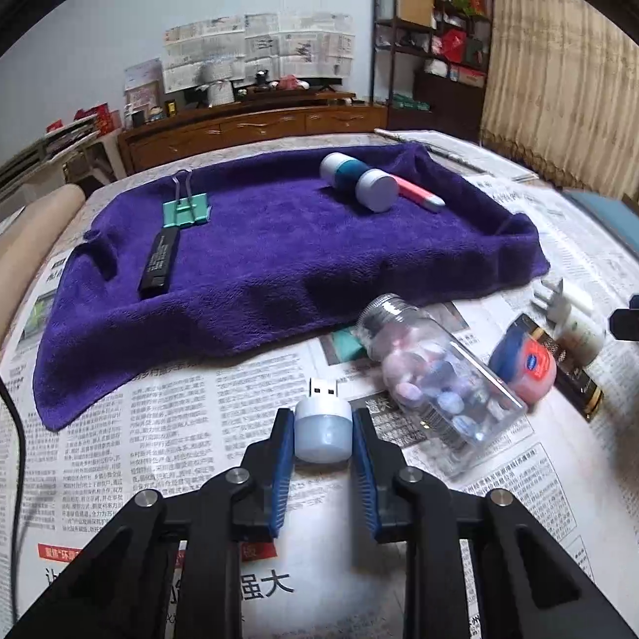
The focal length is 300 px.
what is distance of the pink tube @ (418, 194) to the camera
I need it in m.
Maybe 0.247 m.
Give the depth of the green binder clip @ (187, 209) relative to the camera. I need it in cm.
The camera is 22.8 cm from the green binder clip @ (187, 209).
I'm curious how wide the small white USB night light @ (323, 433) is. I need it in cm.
Something like 2.2 cm.
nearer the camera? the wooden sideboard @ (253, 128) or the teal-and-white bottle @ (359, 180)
The teal-and-white bottle is in front.
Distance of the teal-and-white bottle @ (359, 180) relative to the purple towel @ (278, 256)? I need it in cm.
They're about 9.8 cm apart.
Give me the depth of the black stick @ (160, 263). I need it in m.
0.181 m.
